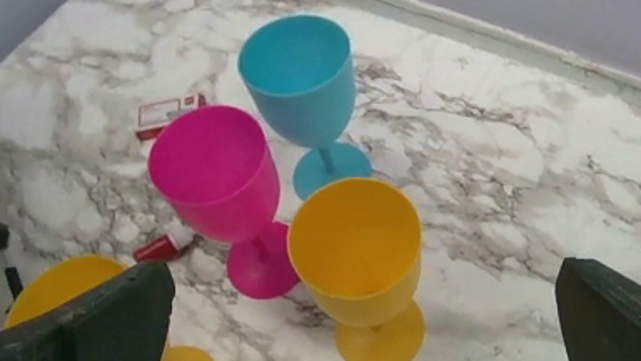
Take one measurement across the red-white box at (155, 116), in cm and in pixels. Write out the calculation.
Actual size ≈ 6.5 cm
Edges: (136, 129), (190, 94)
Apparent size = √((190 − 136)² + (129 − 94)²) = 64 px
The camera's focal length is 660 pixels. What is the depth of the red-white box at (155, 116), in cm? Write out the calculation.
Depth = focal length × actual size ÷ apparent size = 660 × 6.5 ÷ 64 = 67.0 cm
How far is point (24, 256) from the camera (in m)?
0.611
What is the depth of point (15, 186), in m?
0.657
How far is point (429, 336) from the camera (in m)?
0.534
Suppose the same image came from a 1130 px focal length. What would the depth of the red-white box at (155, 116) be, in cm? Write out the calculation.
Depth = focal length × actual size ÷ apparent size = 1130 × 6.5 ÷ 64 = 114.8 cm
